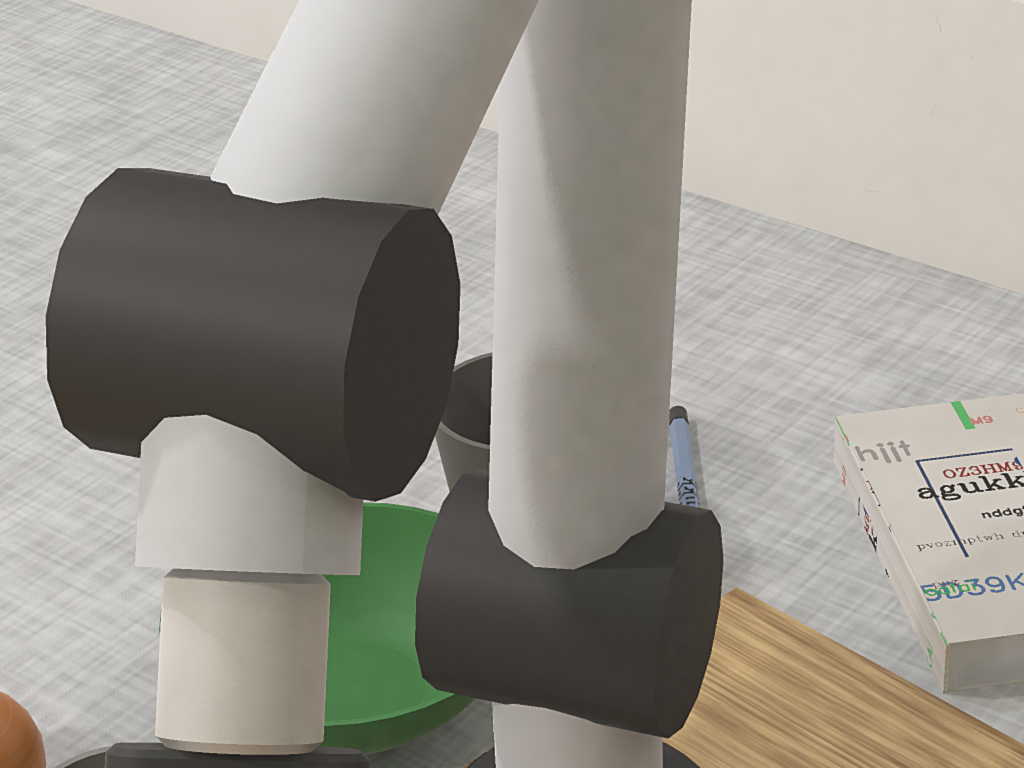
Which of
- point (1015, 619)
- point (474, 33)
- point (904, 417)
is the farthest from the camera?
point (904, 417)

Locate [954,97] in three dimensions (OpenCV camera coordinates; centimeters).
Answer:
(24.1, -15.6, 136.9)

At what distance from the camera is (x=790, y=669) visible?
112.4 cm

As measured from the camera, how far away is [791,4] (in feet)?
4.622

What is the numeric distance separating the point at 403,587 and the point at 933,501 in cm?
25.3

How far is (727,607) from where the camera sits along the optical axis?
1.165 meters

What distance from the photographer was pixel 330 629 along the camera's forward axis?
45.63 inches

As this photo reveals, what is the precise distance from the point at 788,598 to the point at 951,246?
32.3cm

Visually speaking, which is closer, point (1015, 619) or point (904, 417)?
point (1015, 619)

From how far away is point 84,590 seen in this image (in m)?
1.203

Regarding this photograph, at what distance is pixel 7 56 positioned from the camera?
173.2cm

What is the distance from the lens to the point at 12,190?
1.561m

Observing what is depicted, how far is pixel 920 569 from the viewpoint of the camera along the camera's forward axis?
3.743 feet

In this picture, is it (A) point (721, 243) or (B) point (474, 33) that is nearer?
(B) point (474, 33)

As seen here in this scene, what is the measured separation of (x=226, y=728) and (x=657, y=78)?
0.277m

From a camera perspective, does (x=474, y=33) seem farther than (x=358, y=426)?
Yes

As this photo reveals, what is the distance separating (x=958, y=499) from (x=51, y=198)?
637 millimetres

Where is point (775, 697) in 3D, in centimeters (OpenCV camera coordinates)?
(11.6, 13.8, 110.8)

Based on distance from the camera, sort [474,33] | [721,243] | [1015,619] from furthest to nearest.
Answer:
1. [721,243]
2. [1015,619]
3. [474,33]

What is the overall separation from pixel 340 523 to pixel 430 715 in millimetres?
348

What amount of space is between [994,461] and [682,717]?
330mm

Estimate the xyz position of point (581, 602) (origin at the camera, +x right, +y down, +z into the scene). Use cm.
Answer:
(2.5, 7.8, 90.1)

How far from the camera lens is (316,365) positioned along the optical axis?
683 mm
